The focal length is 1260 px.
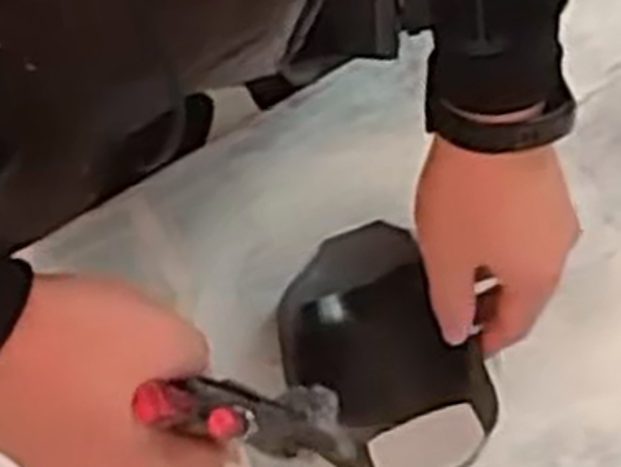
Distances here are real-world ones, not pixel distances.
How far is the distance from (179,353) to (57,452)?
0.214ft

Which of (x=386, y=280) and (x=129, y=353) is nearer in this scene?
(x=129, y=353)

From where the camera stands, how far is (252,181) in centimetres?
74.5

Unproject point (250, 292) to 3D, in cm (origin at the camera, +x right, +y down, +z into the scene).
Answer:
(-3.5, 3.4, 73.7)

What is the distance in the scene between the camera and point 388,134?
0.744 m

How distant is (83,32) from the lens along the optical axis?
49.6cm

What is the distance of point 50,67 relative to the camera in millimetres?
513

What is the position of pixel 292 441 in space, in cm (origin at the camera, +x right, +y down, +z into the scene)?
(-0.8, 8.6, 53.0)

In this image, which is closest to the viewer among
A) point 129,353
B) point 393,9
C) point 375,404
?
point 129,353

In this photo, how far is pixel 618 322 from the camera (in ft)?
2.359

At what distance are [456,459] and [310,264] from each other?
0.449 feet

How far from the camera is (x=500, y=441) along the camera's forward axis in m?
0.718

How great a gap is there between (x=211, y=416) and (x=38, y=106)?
0.509 feet

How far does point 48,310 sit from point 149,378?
0.048m

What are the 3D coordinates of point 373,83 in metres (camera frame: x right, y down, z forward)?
(0.037, -0.089, 0.743)

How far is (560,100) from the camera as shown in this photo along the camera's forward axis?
57.5 centimetres

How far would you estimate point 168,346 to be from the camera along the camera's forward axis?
0.492 metres

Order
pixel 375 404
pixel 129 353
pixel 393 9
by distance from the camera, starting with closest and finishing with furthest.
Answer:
pixel 129 353
pixel 393 9
pixel 375 404

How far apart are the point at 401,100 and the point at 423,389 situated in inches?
6.72

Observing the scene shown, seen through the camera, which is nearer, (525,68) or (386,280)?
(525,68)

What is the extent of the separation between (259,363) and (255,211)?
89 millimetres

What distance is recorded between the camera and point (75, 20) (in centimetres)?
49.0

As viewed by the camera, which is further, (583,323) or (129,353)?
(583,323)
